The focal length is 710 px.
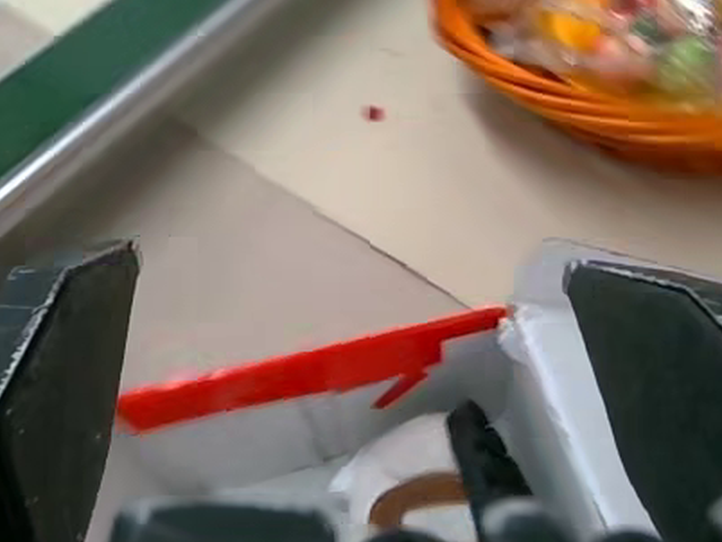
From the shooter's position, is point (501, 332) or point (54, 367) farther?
point (501, 332)

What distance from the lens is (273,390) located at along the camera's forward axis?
0.260m

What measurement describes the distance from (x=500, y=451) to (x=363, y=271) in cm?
14.0

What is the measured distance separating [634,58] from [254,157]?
21.8cm

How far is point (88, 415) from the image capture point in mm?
77

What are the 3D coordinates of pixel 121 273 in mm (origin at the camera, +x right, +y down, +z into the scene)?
(-32, 0, 94)

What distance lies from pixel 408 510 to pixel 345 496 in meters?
0.046

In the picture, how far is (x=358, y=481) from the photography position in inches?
10.15

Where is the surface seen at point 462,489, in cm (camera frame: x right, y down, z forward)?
(3.3, 7.1, 23.7)

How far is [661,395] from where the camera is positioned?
0.272ft

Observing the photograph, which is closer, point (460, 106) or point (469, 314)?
point (469, 314)

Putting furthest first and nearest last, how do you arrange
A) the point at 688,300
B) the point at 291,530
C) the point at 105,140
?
1. the point at 105,140
2. the point at 688,300
3. the point at 291,530

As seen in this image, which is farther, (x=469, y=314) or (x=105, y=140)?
(x=105, y=140)

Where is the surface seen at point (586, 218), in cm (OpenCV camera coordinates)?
(11.4, -2.8, 36.7)

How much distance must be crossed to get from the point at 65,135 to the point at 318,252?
0.145 metres

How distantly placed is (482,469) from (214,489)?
122mm

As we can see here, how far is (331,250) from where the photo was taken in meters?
0.377

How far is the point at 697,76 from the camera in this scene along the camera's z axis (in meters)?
0.361

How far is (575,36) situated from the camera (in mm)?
389

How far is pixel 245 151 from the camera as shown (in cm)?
43.2

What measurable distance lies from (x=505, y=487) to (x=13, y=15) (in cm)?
56.2

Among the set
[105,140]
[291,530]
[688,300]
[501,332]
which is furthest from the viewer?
[105,140]

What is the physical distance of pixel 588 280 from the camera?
0.326 ft
